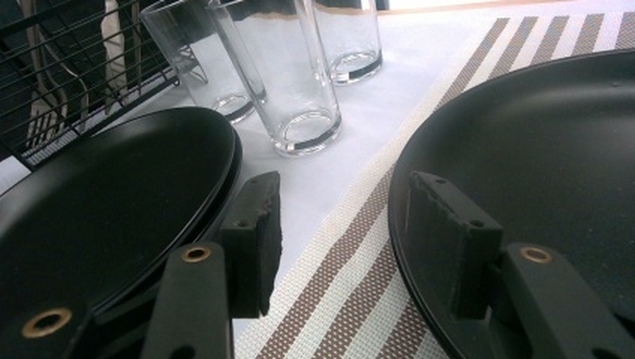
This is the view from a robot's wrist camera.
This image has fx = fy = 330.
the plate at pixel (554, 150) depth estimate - 16.7 cm
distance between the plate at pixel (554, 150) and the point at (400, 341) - 12.6 cm
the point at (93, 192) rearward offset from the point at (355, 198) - 6.3 cm
